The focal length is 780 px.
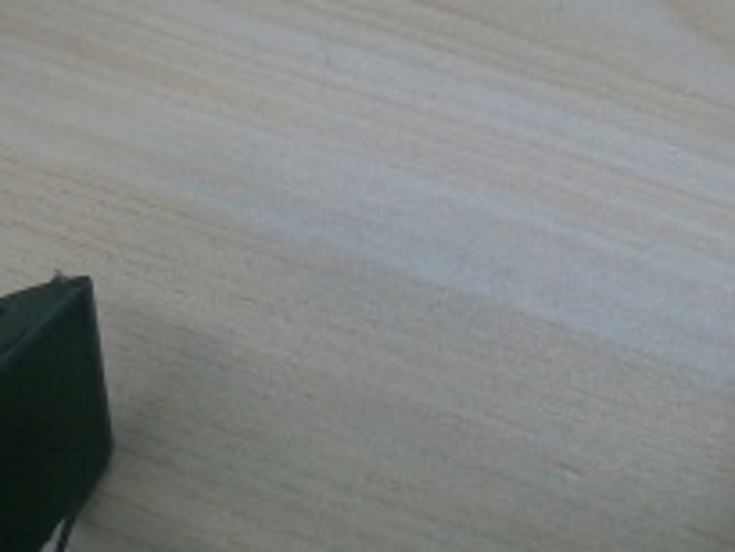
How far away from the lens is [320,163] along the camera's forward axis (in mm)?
118

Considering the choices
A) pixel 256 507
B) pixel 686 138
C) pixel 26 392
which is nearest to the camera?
pixel 26 392

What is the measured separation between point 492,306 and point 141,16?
0.078 metres

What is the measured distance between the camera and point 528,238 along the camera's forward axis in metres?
0.110

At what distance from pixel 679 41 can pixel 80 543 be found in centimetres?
11.5

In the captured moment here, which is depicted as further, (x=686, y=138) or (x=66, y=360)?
(x=686, y=138)

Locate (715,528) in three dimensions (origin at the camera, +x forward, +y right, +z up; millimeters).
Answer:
(92, 42, -30)

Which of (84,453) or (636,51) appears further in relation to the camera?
(636,51)

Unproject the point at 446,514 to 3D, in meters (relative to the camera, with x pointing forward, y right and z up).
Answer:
(0.094, 0.010, -0.029)

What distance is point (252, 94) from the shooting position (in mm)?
124

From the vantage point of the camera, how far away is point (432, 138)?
11.9 centimetres

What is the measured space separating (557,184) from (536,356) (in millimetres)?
27

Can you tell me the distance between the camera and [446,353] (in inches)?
4.07

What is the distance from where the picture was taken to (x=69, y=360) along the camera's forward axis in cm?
7.6

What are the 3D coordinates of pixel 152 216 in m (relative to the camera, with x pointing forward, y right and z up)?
(0.115, -0.031, 0.009)

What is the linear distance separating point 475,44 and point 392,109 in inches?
0.74

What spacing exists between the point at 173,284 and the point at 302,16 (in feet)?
0.171

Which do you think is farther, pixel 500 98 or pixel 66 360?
pixel 500 98

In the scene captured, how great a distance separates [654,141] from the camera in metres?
0.117

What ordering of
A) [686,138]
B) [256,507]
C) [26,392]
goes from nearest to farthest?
[26,392]
[256,507]
[686,138]

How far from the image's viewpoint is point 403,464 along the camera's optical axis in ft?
0.319

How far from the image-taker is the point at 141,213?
0.115 m
